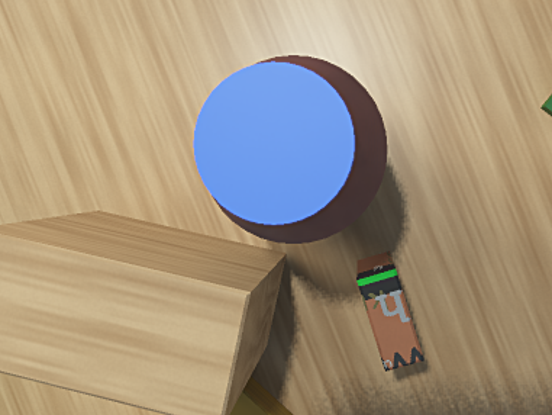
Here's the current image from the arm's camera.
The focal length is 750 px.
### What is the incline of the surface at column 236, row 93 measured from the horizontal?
0°

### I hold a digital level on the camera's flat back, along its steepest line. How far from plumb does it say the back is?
83°

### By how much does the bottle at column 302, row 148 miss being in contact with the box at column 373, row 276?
17mm

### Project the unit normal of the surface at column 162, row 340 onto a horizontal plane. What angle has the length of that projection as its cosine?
90°

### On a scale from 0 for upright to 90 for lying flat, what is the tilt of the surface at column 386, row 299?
90°

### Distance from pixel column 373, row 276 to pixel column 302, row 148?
87mm

